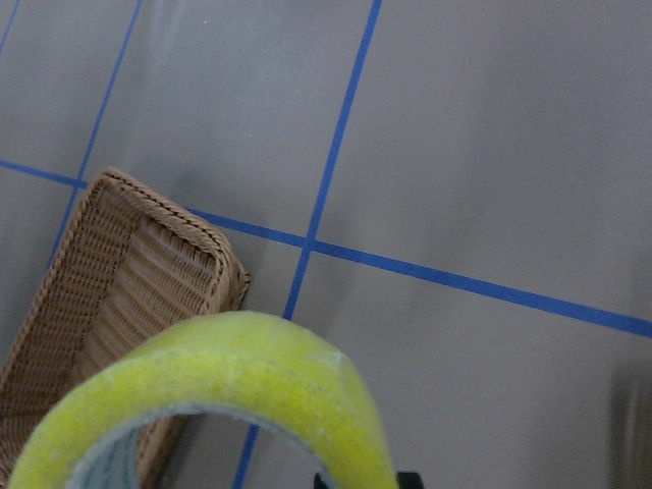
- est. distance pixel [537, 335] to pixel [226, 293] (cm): 24.3
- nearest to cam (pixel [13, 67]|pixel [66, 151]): pixel [66, 151]
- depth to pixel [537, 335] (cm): 32.4
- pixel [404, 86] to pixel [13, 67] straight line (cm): 73.5
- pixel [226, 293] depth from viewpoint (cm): 40.0
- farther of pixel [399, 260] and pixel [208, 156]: pixel [208, 156]
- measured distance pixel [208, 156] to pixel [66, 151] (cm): 27.8
